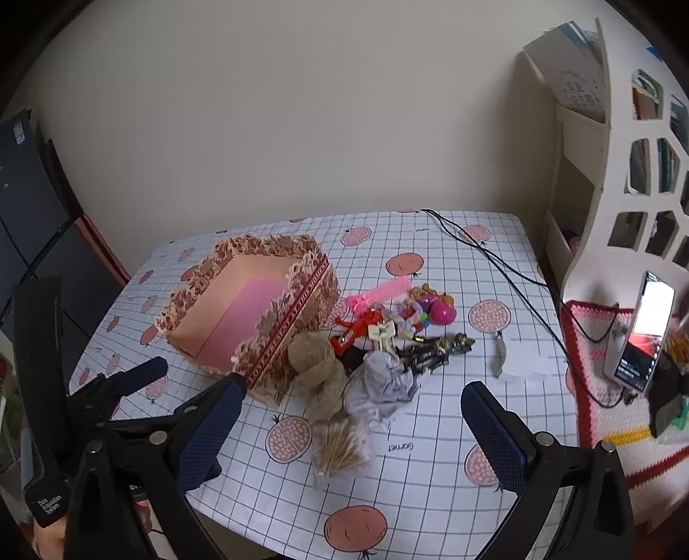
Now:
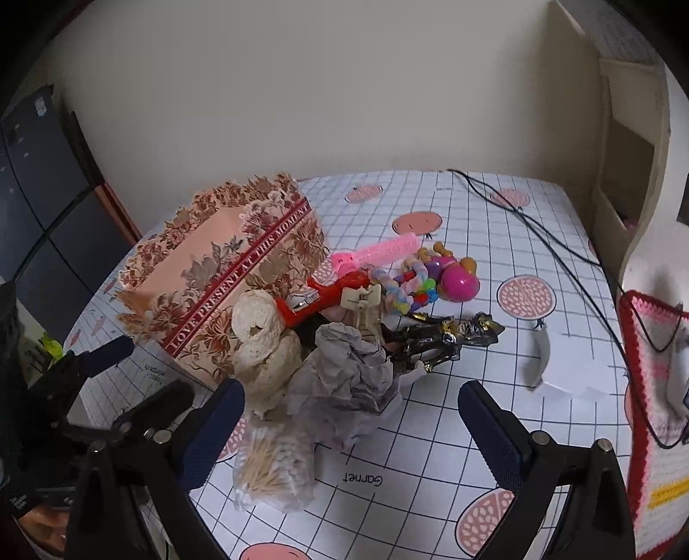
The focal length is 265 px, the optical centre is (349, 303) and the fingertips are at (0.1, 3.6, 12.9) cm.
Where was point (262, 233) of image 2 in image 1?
[301, 288]
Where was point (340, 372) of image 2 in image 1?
[385, 380]
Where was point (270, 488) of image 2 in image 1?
[347, 463]
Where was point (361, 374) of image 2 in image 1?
[396, 380]
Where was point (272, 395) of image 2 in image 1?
[336, 403]
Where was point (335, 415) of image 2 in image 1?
[383, 407]
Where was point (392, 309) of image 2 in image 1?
[402, 336]
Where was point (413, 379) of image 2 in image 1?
[422, 379]
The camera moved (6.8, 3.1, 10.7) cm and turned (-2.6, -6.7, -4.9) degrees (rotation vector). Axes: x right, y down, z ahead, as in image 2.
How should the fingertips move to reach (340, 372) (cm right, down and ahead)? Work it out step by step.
Same point in image 1: (385, 380)
Lens distortion: small
Corrected for the turn = (385, 380) rotated by (2.6, 6.7, 4.9) degrees = (410, 373)
Parallax in x = 410 - 340 = 70 px
Pixels from centre = 410 - 349 = 61 px
Depth = (focal length × move right - pixels from centre × move ahead) / parallax = (265 × 6.8 - 61 × 10.7) / 70 = (1802 - 652.7) / 70 = 1149.3 / 70 = 16.4 cm
Right of the camera = (x - centre x) × depth / focal length = (340 - 349) × 16.4 / 265 = -0.6 cm
Down from the camera = (y - centre y) × depth / focal length = (372 - 303) × 16.4 / 265 = 4.3 cm
From the fingertips = (right, down, depth) - fingertips = (-0.6, 4.3, 16.4) - (0.1, 3.6, 12.9) = (-0.7, 0.7, 3.5) cm
Between the fingers? no
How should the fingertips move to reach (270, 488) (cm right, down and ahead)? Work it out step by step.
Same point in image 1: (347, 463)
Lens distortion: too large to triangulate
Estimated depth ≈ 14.7 cm
Right of the camera ≈ -5.5 cm
Down from the camera ≈ 13.0 cm
From the fingertips = (right, down, depth) - fingertips = (-5.5, 13.0, 14.7) - (0.1, 3.6, 12.9) = (-5.6, 9.4, 1.8) cm
Between the fingers? no
